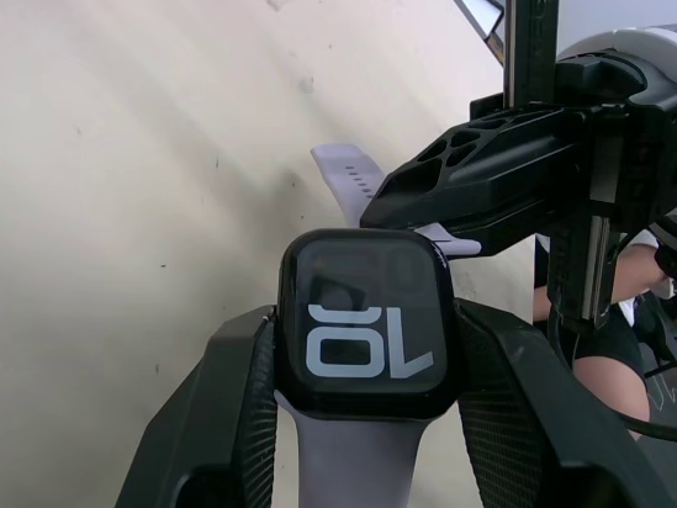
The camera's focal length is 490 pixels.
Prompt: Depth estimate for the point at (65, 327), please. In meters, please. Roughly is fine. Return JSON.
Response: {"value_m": 0.11}

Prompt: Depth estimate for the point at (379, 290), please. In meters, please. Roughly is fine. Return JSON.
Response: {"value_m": 0.09}

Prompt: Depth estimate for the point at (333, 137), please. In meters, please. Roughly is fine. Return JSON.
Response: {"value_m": 0.24}

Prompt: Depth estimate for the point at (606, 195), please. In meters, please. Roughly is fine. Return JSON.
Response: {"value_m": 0.14}

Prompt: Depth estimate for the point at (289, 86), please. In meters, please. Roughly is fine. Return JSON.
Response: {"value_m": 0.23}

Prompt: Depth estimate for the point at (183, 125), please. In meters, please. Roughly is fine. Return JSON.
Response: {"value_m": 0.17}

